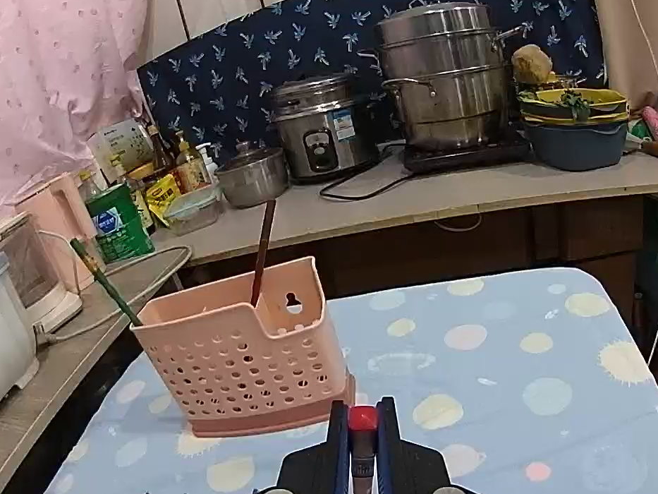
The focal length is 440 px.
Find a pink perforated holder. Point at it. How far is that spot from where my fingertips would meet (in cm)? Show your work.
Where the fingertips would meet: at (367, 427), depth: about 12.9 cm
Pink perforated holder: at (245, 369), depth: about 39.1 cm
Ahead = object depth - fingertip depth = 39.1 - 12.9 = 26.2 cm
Right of the fingertips: about -11.0 cm
Down from the fingertips: about 2.1 cm
Straight-line distance = sqrt(ahead^2 + right^2 + down^2) = sqrt(26.2^2 + (-11.0)^2 + 2.1^2) = 28.5 cm
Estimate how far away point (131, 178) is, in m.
1.06
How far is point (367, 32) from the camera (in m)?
1.06
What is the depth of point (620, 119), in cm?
68.8
